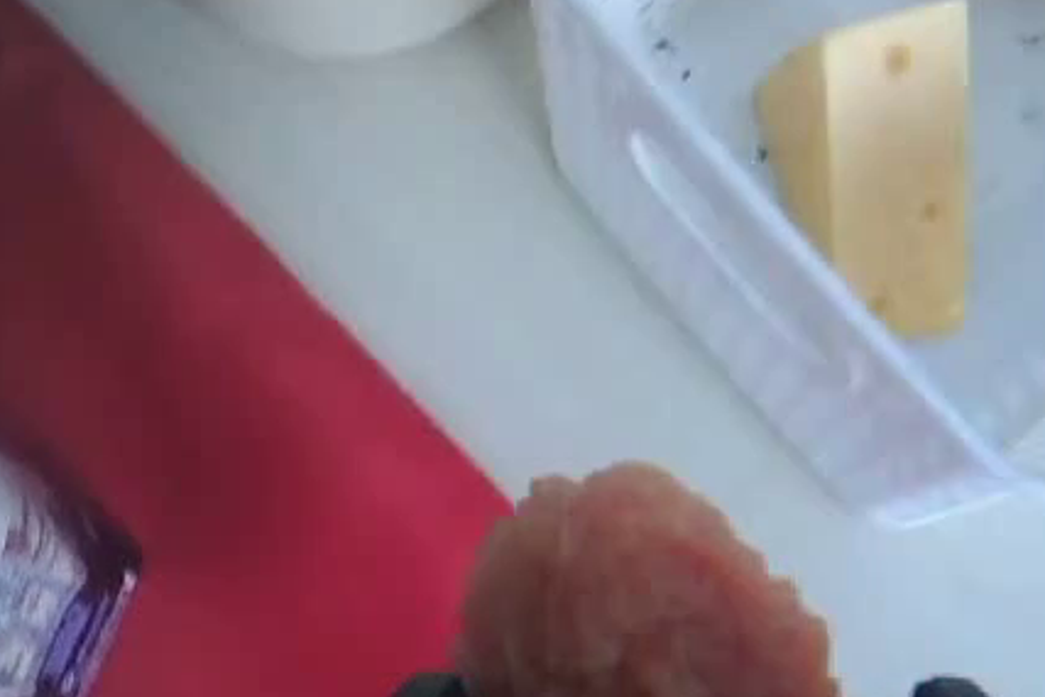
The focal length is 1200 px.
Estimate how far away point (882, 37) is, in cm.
24.7
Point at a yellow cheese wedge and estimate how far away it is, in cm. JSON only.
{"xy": [862, 108], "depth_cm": 25.0}
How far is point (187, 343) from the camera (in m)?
0.254
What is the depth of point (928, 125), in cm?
25.5
